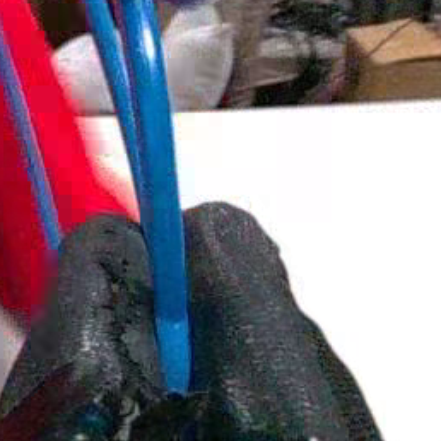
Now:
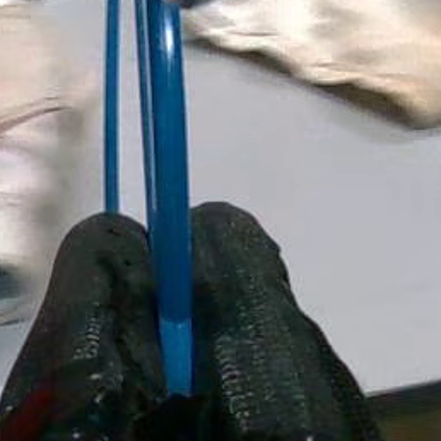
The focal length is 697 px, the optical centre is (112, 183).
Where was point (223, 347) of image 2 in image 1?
on the gripper
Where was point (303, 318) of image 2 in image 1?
on the gripper
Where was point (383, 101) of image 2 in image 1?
out of view
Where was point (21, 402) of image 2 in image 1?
on the gripper
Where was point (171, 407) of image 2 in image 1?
on the gripper
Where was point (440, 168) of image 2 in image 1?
out of view
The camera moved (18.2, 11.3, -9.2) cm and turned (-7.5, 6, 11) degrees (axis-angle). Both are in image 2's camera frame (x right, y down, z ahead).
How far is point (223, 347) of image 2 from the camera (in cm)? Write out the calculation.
Same point in image 1: it moves with the camera, so can't triangulate
Depth by eye ~ 6.6 cm
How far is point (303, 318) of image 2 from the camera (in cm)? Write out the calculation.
Same point in image 1: it moves with the camera, so can't triangulate
Depth by eye ~ 7.1 cm
